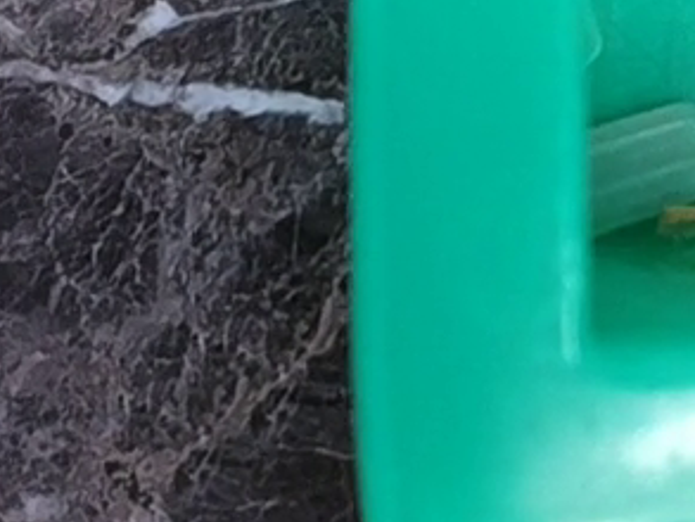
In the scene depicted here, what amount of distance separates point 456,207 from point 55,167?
125mm

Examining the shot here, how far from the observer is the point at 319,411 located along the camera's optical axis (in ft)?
0.48

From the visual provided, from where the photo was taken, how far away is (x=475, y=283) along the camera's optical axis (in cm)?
4.6

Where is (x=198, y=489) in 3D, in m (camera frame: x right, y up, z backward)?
(-0.029, -0.043, -0.150)

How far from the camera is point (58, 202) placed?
153 mm

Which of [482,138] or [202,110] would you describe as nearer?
[482,138]

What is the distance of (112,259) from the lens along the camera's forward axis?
5.97 inches

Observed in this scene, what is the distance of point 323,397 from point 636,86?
0.253 ft

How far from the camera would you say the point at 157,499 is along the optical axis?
15.1 cm

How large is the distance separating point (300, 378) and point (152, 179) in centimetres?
4.6

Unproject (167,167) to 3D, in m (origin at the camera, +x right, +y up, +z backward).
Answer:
(-0.034, 0.017, -0.150)

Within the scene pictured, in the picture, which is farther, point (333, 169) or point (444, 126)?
point (333, 169)

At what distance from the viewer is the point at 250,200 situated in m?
0.15

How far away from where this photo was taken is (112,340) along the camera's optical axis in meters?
0.15

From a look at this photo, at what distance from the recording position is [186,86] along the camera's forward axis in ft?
0.49

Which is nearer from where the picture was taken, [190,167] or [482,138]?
[482,138]

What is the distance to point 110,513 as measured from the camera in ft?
0.50

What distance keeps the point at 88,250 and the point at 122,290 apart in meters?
0.01

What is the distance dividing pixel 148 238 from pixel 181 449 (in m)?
0.04

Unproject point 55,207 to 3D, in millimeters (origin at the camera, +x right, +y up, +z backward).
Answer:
(-57, 10, -153)

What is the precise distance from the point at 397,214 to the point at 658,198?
7.0cm
